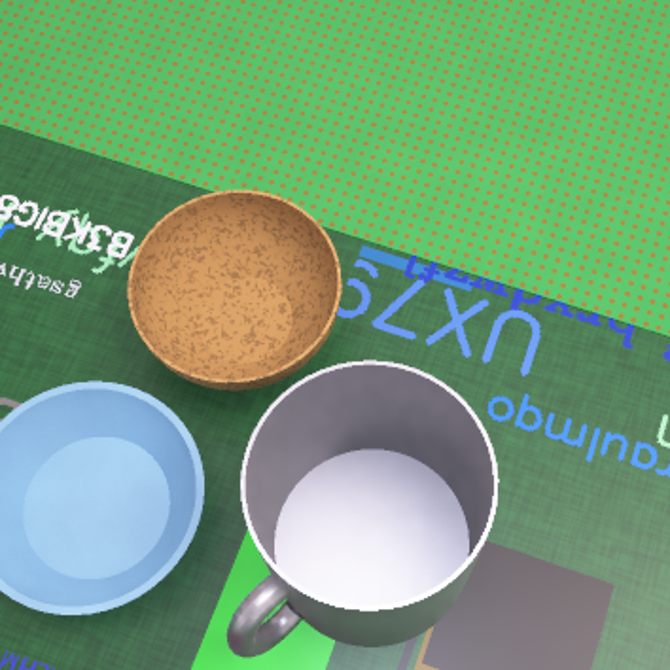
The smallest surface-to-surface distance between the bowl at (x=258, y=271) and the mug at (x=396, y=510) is 32 millimetres.
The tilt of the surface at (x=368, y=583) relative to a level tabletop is 0°.
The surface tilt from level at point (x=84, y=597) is 56°.
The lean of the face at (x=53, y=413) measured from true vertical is 33°.
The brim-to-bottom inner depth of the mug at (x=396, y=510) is 99 millimetres.
